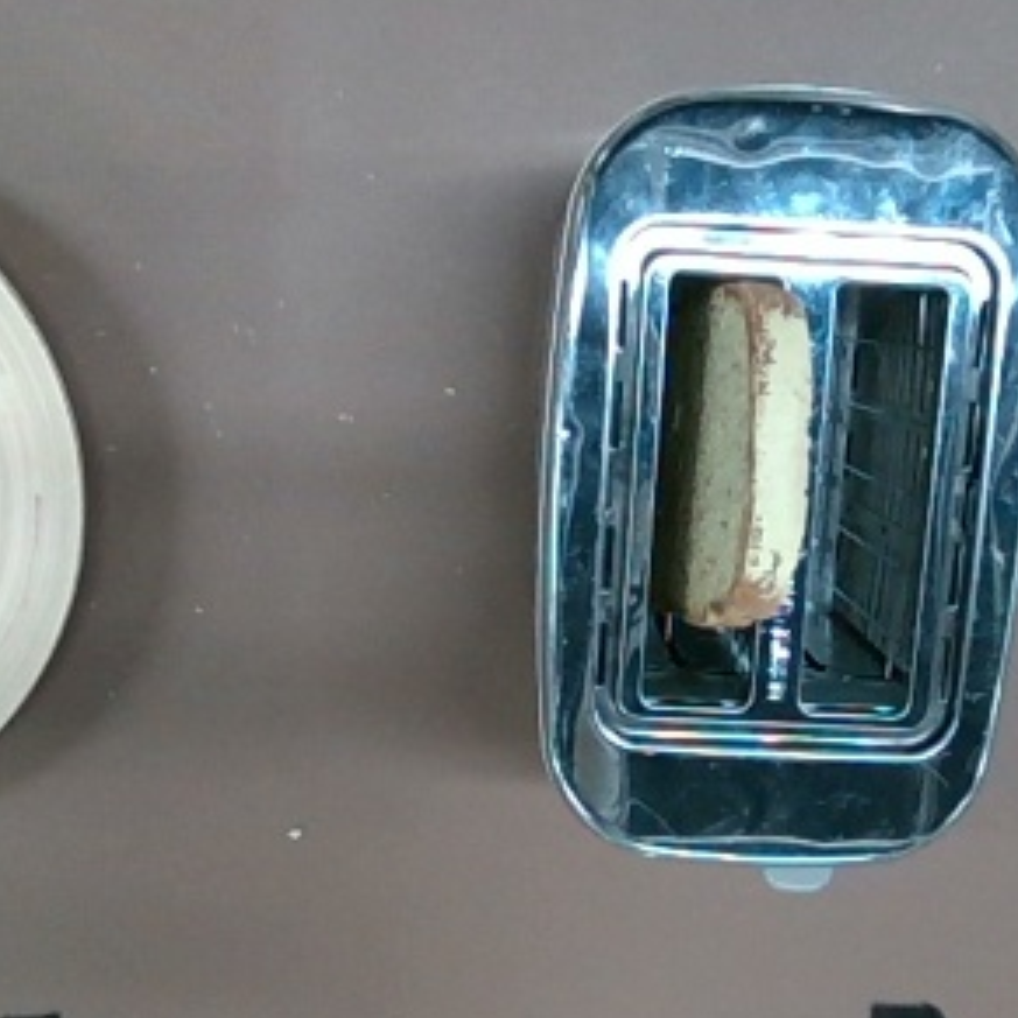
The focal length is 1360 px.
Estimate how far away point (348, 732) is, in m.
0.622
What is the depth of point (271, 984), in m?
0.642
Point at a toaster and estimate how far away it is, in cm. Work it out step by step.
Position in the image: (799, 774)
Edges: (749, 862), (819, 89)
Span in pixels = √((819 - 749)² + (862 - 89)²) = 776 px
Real span ≈ 24.8 cm
Depth = focal length × real span / span in pixels = 1360 × 24.8 / 776 = 43.5 cm
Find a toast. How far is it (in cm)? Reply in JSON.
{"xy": [739, 449], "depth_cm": 39.6}
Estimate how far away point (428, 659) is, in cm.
61.6
